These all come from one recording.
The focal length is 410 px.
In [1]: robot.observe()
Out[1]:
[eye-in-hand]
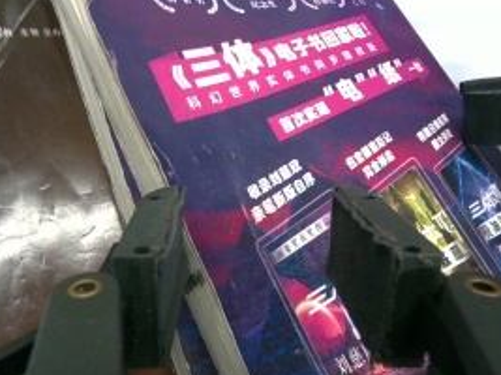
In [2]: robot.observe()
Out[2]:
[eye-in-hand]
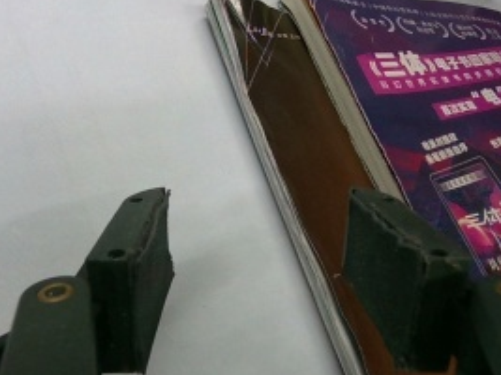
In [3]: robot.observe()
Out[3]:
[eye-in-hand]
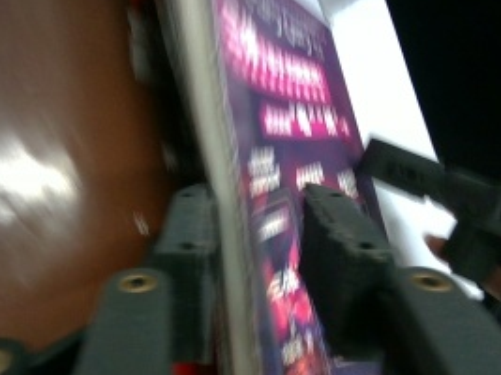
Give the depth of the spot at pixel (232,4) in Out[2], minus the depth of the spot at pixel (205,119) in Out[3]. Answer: 0.081 m.
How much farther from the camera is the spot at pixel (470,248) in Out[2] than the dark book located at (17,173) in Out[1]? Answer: 0.052 m.
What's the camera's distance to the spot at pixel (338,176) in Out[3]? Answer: Roughly 0.215 m.
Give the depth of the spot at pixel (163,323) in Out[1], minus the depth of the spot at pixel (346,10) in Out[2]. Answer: -0.151 m.
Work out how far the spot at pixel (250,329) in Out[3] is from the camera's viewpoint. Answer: Roughly 0.098 m.
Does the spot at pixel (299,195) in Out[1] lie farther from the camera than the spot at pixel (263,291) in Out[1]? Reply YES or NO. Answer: YES.
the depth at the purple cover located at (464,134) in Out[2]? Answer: Roughly 0.207 m.
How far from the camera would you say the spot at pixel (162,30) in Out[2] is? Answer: Roughly 0.191 m.
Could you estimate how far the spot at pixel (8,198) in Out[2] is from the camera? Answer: Roughly 0.125 m.
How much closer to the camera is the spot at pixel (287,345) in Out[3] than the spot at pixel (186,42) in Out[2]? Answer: 0.072 m.
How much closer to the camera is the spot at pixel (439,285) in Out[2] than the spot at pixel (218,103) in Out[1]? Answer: 0.074 m.
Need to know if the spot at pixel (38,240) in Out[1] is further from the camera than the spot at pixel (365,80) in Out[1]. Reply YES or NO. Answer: NO.
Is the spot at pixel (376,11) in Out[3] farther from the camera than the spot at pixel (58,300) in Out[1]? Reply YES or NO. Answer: YES.
